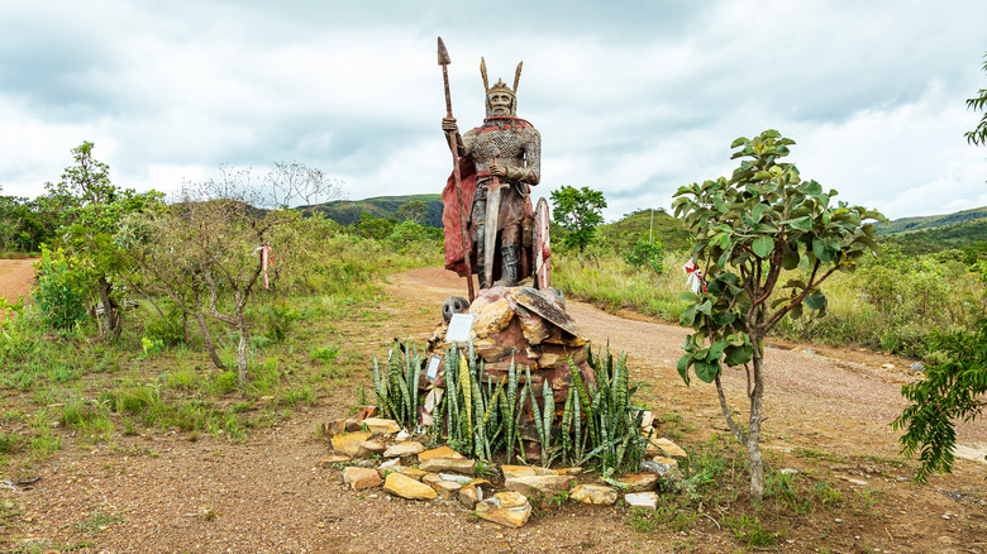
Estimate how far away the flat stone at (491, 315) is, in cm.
385.0
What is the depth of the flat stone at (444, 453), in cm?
354.7
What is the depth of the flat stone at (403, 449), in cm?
367.6
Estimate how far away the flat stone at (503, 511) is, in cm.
296.3
